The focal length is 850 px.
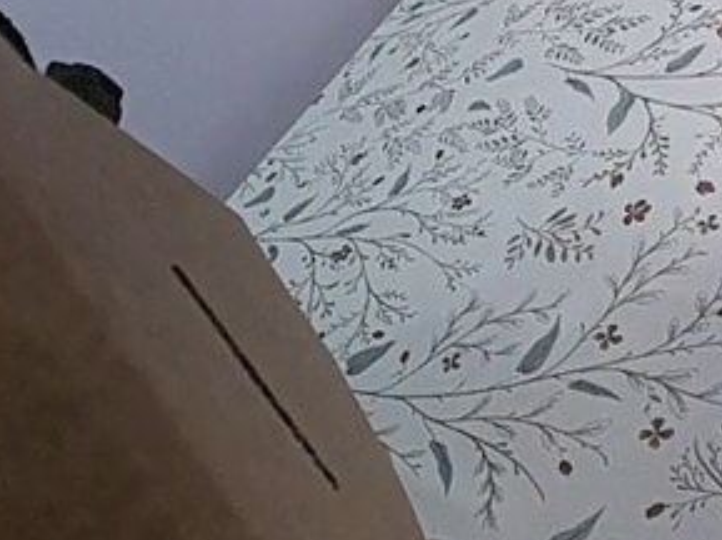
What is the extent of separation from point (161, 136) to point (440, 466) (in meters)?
0.455

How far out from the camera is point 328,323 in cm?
52.5

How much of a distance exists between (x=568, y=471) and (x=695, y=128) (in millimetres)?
210

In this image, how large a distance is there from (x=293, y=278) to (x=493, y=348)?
193 millimetres

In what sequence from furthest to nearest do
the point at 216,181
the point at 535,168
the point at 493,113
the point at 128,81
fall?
the point at 216,181 > the point at 128,81 > the point at 493,113 > the point at 535,168

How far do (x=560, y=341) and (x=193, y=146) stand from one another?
0.454m

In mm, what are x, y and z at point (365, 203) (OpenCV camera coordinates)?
(3, -46, 595)

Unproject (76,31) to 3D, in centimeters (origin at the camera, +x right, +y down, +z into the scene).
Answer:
(-23.8, -20.3, 67.3)

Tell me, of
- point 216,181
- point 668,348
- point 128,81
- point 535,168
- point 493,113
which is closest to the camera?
point 668,348

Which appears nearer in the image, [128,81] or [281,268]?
[281,268]

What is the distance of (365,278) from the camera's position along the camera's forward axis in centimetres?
53.7

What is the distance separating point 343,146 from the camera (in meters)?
0.671

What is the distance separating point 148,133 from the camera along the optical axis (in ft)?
2.395

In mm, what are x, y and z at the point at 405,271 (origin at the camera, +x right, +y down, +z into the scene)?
(27, 1, 520)

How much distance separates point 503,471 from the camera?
376 mm

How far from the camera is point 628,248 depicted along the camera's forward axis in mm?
421

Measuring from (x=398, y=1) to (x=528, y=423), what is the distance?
0.606 metres

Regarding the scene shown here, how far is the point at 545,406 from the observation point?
1.268ft

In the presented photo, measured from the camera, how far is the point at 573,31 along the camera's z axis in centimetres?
58.8

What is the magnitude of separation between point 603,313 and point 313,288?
0.219 m

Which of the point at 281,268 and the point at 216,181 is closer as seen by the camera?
the point at 281,268

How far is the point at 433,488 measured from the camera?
0.389 m
